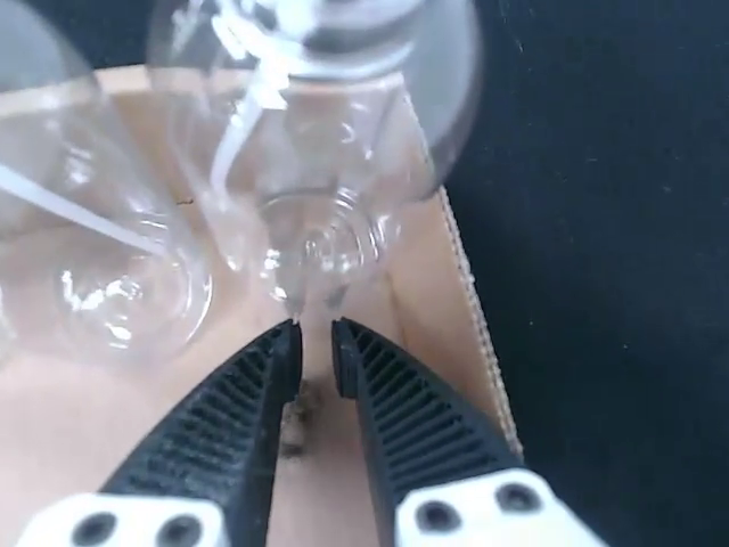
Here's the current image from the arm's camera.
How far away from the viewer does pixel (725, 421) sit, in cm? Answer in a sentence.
From the lens, pixel (725, 421) is about 14.8 cm away.
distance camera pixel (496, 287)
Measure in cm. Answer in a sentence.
The distance from the camera to pixel (496, 287) is 15.4 cm.
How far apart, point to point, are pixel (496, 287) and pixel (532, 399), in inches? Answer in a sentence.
Pixel (532, 399) lies at a distance from pixel (496, 287) of about 1.3 in.
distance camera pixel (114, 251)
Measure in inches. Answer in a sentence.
The camera sees pixel (114, 251) at a depth of 5.6 in.
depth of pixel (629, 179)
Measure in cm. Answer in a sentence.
The estimated depth of pixel (629, 179) from the camera is 16.5 cm.
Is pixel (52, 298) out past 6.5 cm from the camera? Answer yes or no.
Yes.
